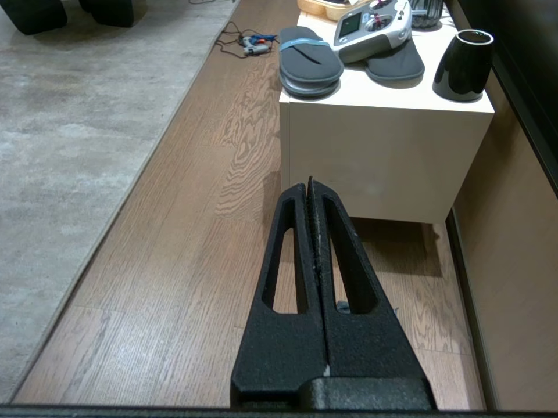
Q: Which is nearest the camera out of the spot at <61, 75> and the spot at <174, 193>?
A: The spot at <174, 193>
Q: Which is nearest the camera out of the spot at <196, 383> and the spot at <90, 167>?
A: The spot at <196, 383>
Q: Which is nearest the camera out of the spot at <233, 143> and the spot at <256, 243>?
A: The spot at <256, 243>
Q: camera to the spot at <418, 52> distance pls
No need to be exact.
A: 0.81 m
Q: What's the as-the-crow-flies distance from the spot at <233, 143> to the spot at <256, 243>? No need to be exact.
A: 0.43 m
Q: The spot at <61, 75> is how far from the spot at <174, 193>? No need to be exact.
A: 0.92 m
